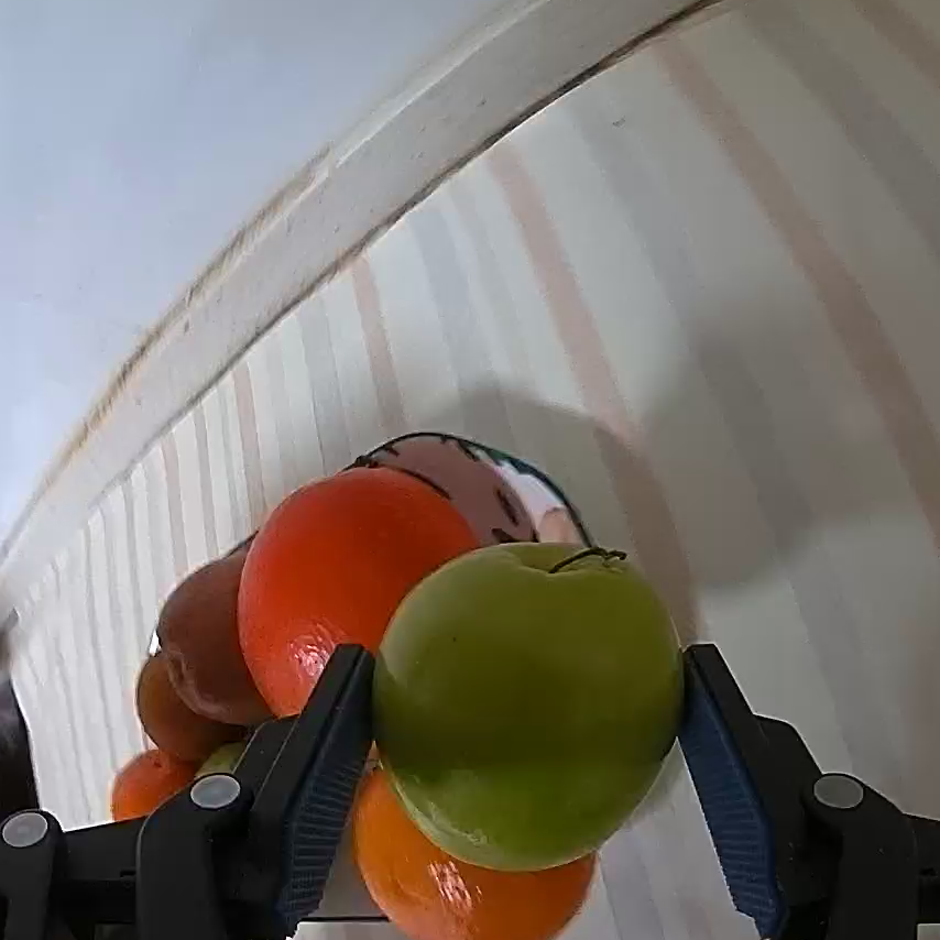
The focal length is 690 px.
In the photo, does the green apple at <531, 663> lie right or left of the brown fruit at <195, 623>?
right
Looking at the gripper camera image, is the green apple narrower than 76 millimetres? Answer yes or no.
yes
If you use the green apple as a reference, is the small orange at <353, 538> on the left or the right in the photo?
left
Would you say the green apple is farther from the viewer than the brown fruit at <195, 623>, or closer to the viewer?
closer
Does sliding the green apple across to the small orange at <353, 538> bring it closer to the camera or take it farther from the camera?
farther
